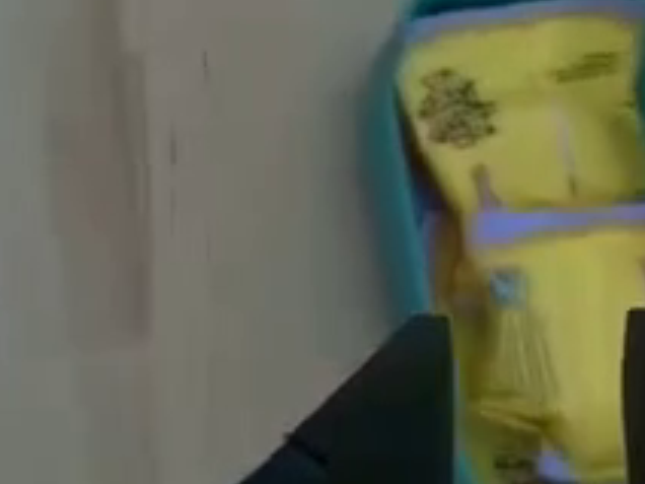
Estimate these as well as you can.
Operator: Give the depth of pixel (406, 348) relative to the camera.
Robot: About 9.5 cm
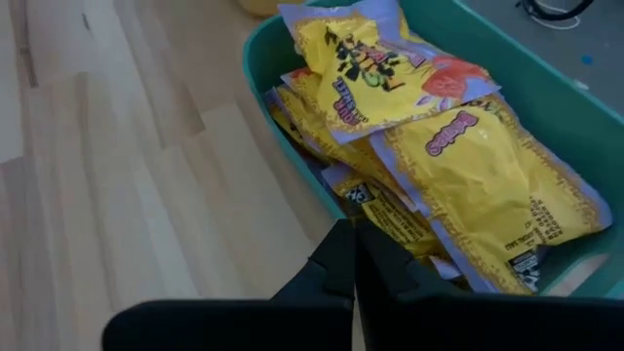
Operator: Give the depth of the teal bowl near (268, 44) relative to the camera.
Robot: About 15.0 cm
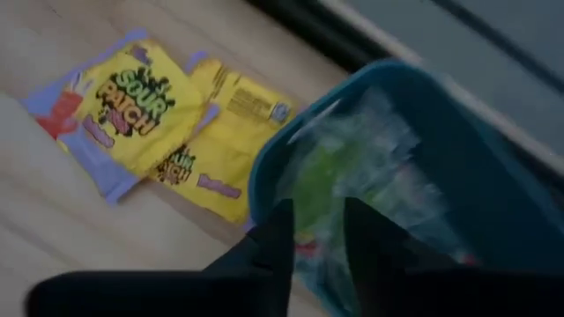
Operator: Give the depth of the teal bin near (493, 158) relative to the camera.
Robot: About 13.1 cm
